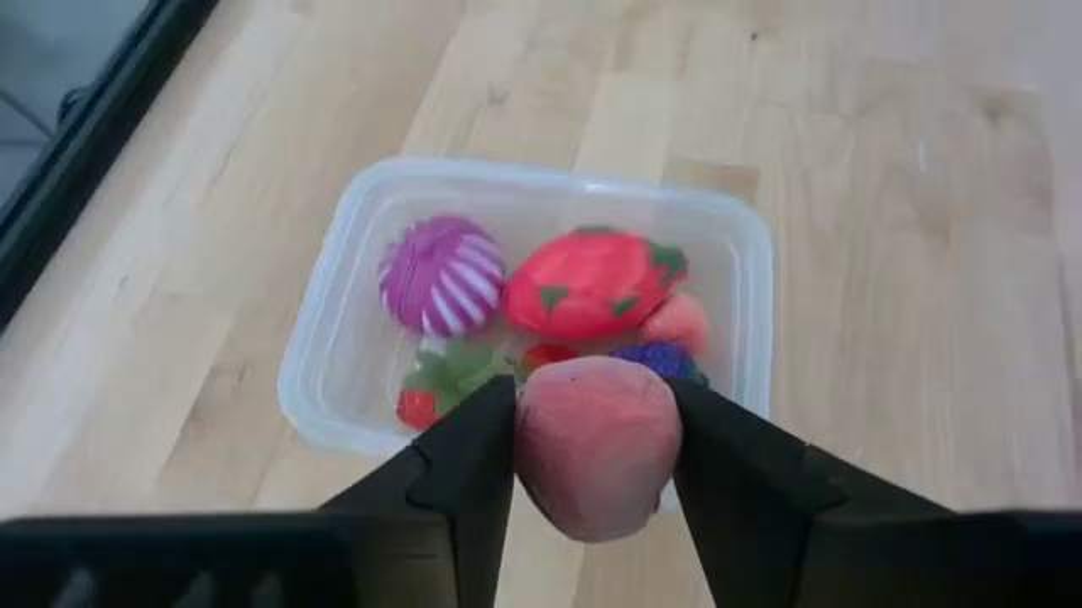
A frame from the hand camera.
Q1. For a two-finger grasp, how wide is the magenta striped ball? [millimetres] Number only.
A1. 52

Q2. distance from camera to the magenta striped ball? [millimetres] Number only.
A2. 221

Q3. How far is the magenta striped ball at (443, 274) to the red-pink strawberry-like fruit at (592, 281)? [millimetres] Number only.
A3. 60

